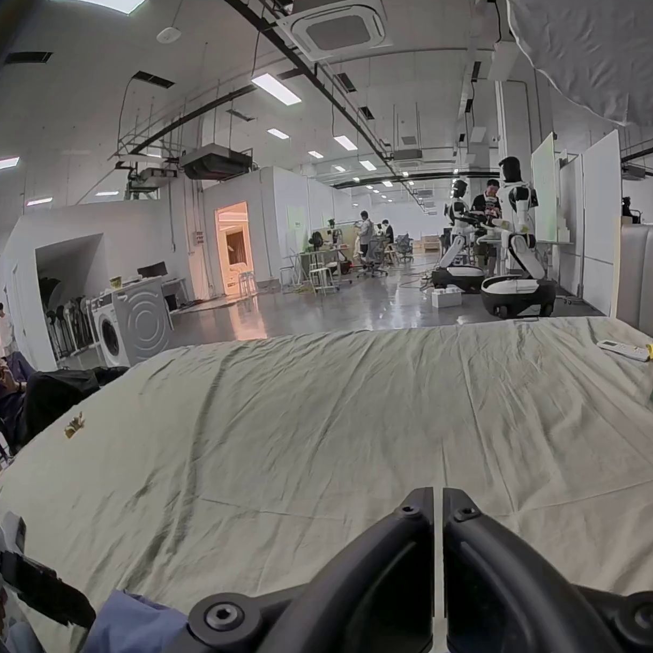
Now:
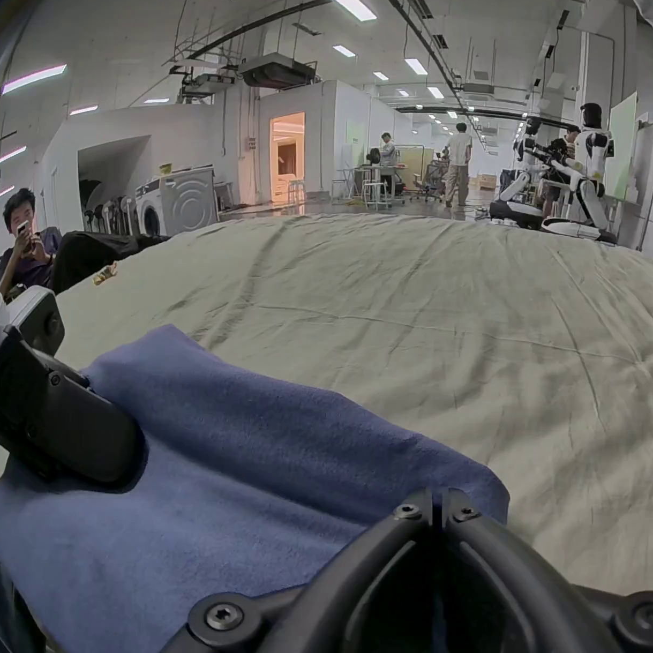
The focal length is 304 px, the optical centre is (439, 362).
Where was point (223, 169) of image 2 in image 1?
[175, 265]
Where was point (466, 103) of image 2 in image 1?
[399, 170]
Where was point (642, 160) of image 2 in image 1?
[568, 198]
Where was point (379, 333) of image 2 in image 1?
[287, 529]
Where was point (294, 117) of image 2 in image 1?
[237, 207]
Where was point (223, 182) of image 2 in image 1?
[176, 278]
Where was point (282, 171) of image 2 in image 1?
[233, 260]
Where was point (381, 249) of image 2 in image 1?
[299, 403]
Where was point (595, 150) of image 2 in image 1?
[519, 204]
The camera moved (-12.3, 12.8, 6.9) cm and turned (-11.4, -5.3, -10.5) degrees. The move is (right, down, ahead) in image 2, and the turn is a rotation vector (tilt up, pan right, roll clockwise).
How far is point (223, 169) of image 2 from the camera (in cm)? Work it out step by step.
Match in image 1: (175, 265)
Lens distortion: too large to triangulate
Depth by eye ≈ 489.6 cm
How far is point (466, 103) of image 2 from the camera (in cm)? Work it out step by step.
Match in image 1: (399, 170)
Lens distortion: too large to triangulate
Depth by eye ≈ 524.8 cm
